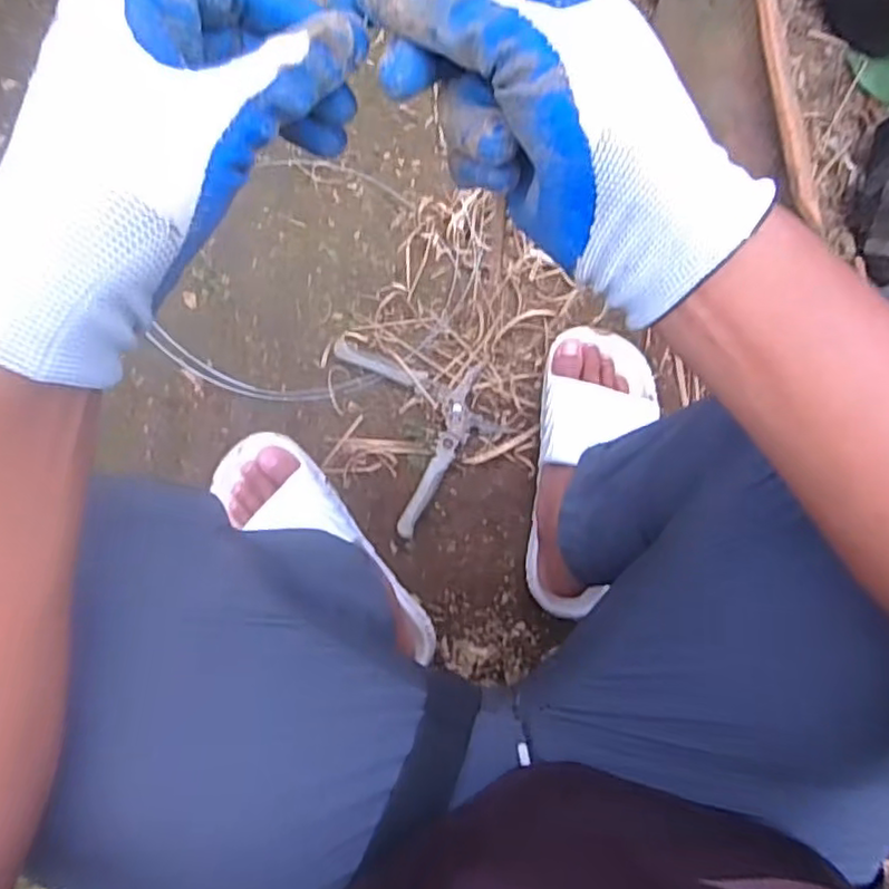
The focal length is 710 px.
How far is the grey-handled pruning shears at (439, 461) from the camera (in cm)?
73.2
